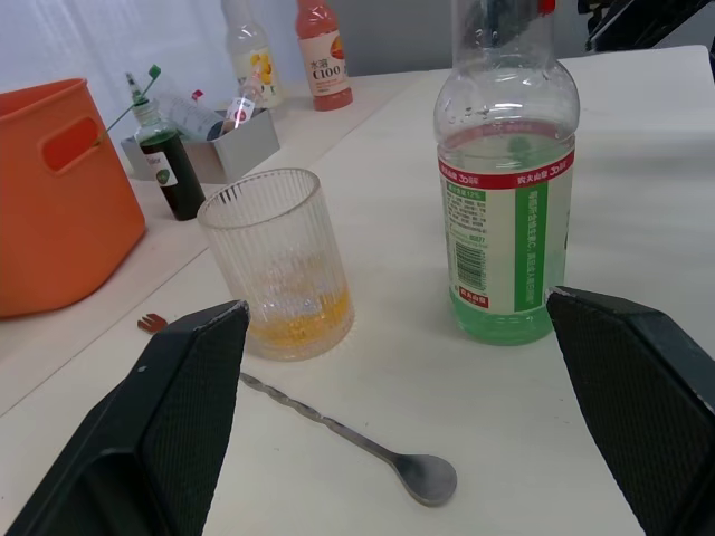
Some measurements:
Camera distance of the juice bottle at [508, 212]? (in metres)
About 0.197m.

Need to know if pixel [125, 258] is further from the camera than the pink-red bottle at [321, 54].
No.

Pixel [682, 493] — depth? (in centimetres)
About 6.1cm.

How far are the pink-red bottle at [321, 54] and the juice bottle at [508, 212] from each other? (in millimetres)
About 534mm.

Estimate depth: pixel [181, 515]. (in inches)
About 2.6in.

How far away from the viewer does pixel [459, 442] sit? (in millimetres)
About 197mm.

